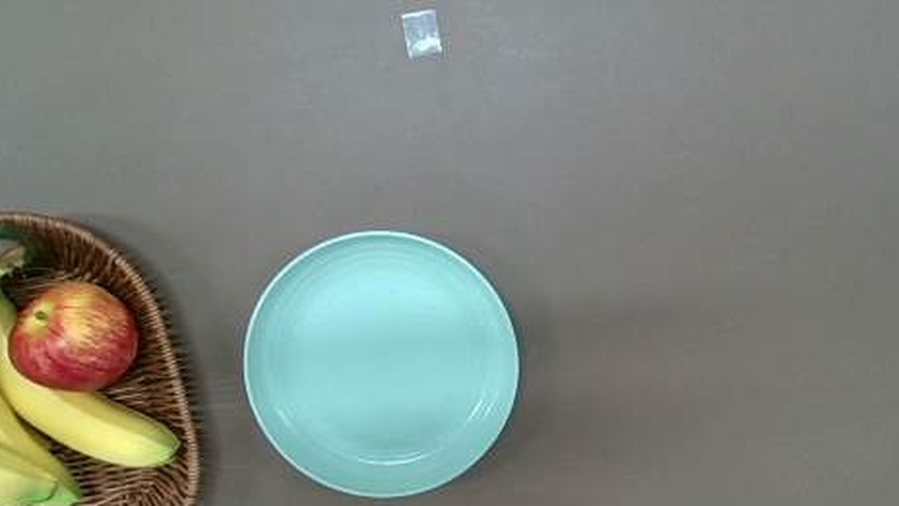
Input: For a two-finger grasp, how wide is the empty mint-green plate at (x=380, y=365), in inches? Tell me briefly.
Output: The empty mint-green plate at (x=380, y=365) measures 7.9 in across.
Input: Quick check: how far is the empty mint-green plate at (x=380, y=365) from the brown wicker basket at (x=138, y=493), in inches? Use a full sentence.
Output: The direct distance between the empty mint-green plate at (x=380, y=365) and the brown wicker basket at (x=138, y=493) works out to 8.4 in.
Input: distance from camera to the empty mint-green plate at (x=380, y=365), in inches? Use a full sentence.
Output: The range from the camera to the empty mint-green plate at (x=380, y=365) is 22.2 in.
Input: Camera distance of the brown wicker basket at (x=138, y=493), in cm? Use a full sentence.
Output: Measured from the camera, the brown wicker basket at (x=138, y=493) is 57.5 cm away.
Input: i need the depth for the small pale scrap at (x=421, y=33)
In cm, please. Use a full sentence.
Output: The camera is separated from the small pale scrap at (x=421, y=33) by 53.1 cm.
